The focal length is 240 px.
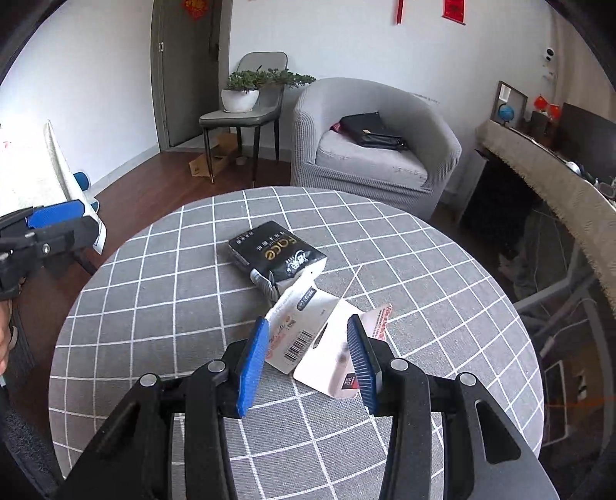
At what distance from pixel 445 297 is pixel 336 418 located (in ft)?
0.51

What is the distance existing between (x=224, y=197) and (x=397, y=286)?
228 mm

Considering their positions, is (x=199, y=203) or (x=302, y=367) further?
(x=199, y=203)

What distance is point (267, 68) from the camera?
1101 mm

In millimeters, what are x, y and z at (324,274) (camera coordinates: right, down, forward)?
(15, 14, 212)

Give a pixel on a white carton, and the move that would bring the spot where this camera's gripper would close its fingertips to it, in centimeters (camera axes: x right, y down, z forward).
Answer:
[308,339], offset (0.0, 2.0, 3.2)

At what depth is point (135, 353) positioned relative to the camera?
0.450 ft

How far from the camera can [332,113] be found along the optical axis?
42.84 inches

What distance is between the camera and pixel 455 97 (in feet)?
3.15

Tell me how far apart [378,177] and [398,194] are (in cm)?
11.8

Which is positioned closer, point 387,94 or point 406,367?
point 406,367

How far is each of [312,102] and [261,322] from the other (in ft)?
3.12

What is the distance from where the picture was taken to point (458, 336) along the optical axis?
6.77 inches

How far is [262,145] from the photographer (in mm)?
1568

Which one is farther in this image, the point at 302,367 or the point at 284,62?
the point at 284,62

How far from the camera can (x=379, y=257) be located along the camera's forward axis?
9.24 inches

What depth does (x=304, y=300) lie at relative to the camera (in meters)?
0.18

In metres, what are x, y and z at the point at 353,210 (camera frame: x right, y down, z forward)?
(0.058, -0.061, 0.288)

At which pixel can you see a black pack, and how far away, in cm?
(275, 256), 19.0 cm

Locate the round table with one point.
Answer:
(162,307)
